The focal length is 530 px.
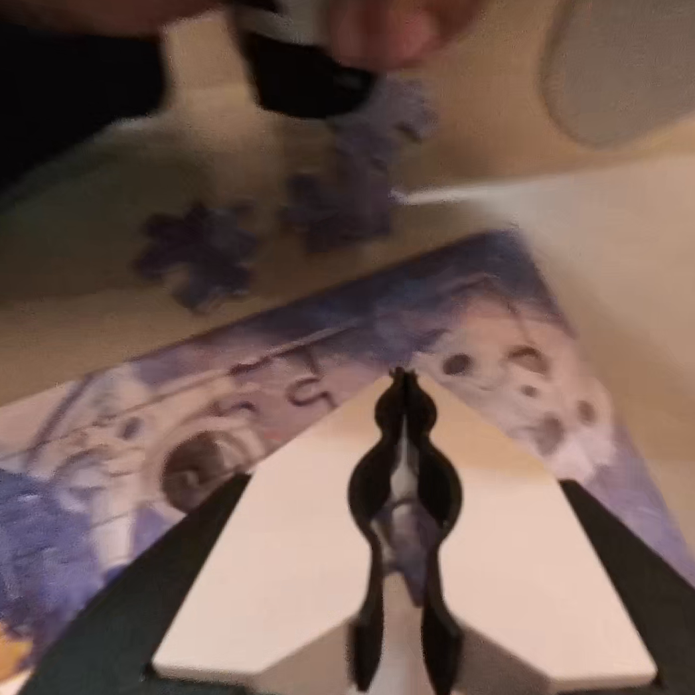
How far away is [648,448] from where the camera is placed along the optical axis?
0.145 metres

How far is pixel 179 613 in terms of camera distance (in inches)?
2.73

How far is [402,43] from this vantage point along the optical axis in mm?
114

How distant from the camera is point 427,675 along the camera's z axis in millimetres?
126

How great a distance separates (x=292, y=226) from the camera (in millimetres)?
181

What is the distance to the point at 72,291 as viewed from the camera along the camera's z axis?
0.579 feet

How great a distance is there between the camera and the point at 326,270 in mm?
174

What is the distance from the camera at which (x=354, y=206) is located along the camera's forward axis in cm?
18.2

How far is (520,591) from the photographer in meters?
0.067
